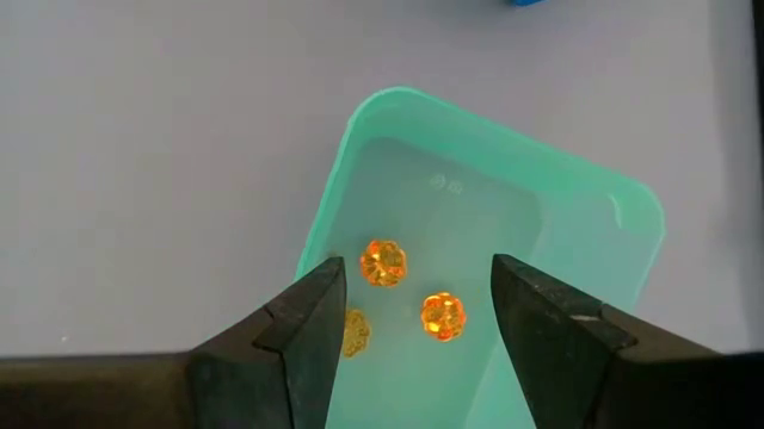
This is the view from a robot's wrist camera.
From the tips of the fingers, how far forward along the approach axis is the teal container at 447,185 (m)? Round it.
0.10 metres

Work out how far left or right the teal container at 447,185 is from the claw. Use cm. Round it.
2 centimetres right

